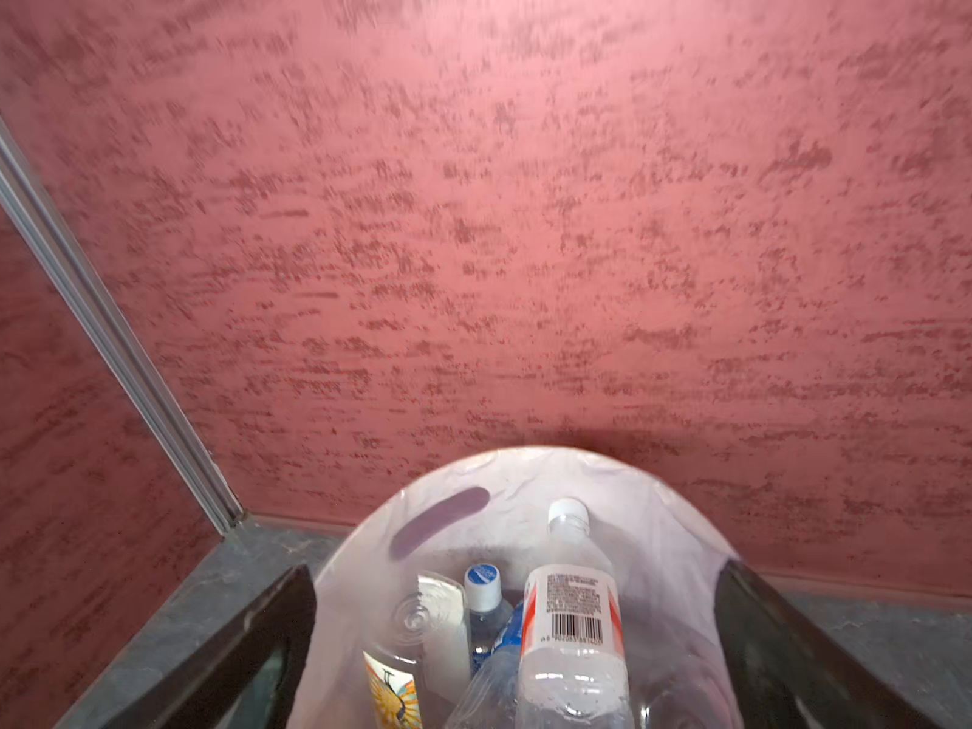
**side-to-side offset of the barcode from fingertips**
right by 38 mm

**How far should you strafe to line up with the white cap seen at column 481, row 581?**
left by 20 mm

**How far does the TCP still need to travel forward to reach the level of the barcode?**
82 mm

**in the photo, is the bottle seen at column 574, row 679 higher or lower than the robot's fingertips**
lower

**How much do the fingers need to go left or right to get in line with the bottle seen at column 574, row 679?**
right by 37 mm

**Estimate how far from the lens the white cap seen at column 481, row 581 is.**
338 mm

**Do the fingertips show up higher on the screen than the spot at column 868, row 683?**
yes

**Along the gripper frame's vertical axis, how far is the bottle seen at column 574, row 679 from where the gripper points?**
down by 161 mm

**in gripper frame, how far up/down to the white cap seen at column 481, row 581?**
down by 221 mm

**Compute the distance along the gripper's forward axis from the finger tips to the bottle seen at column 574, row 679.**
62 mm

